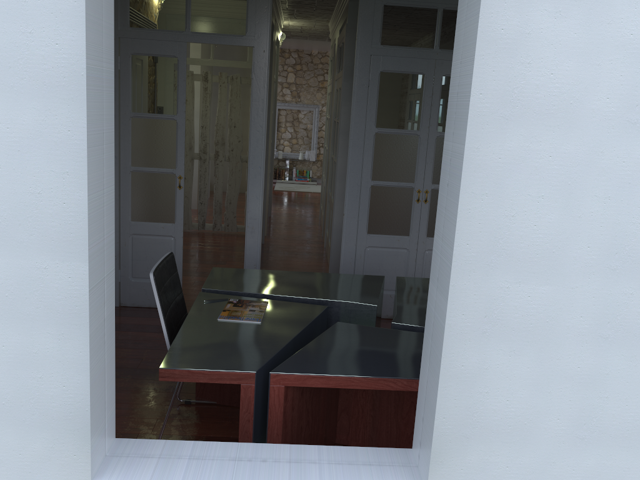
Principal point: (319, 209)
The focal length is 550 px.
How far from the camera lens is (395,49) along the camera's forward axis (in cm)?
434

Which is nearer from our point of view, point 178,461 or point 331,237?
point 178,461

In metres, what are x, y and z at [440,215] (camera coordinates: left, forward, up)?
(-0.35, 1.61, -0.02)

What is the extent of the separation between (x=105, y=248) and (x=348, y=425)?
1.85 metres

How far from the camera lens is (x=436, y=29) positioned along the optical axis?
4.35 m

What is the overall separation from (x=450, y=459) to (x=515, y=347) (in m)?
0.43

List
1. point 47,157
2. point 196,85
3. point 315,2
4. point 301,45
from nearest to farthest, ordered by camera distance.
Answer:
1. point 47,157
2. point 315,2
3. point 196,85
4. point 301,45

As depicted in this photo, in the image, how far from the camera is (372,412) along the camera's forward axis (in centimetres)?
286

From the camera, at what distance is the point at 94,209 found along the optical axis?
1451 mm

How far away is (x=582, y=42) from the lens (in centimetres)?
158

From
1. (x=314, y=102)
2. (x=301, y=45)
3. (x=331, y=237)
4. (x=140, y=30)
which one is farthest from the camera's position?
(x=314, y=102)

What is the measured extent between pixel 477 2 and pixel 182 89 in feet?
11.0

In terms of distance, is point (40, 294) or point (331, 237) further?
point (331, 237)

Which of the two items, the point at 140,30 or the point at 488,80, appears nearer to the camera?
the point at 488,80

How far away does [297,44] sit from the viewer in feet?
37.6

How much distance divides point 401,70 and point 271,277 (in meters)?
1.99

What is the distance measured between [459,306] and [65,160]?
124cm

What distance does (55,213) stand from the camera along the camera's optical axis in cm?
161

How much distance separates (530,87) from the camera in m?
1.59

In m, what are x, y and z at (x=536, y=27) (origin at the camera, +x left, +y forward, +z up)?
(-0.61, 1.56, 0.51)

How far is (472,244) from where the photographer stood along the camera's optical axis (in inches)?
65.8

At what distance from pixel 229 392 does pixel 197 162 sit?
608 cm

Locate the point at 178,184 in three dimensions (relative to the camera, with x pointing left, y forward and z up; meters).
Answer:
(1.15, 4.48, 0.20)
